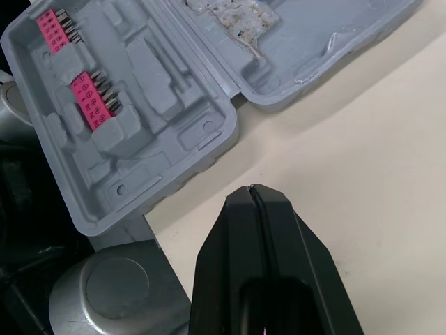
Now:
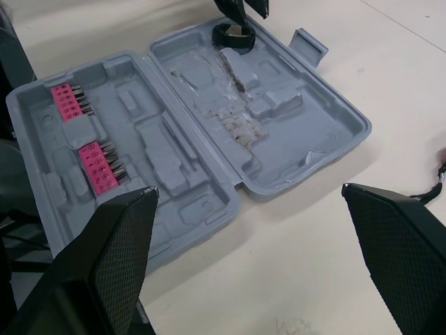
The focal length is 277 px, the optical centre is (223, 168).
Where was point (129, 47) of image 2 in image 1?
out of view
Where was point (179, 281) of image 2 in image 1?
[183, 211]
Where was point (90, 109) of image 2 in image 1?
[78, 35]
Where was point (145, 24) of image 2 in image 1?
out of view
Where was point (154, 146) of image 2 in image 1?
[142, 66]
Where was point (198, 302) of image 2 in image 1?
[203, 232]
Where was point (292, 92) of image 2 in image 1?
out of view
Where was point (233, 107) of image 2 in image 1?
out of view
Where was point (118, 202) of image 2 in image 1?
on the gripper
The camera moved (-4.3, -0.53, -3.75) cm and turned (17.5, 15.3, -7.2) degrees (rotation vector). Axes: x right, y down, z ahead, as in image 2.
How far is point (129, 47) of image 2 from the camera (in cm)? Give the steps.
In image 1: out of view, so can't triangulate
Estimated depth ≈ 30.0 cm
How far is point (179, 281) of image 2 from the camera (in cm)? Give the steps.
In image 1: (183, 211)
Lens distortion: small
Without the rotation = (183, 211) rotated by (-17.5, -15.3, 7.2) degrees = (81, 302)
Shift in x = 81 - 179 = -98 px
Pixels from centre = 81 - 223 = -142 px
Depth = (focal length × move right - pixels from centre × move ahead) / shift = (277 × (-4.3) - (-142) × (-3.75)) / (-98) = (-1191.1 - 532.5) / (-98) = -1723.6 / (-98) = 17.6 cm
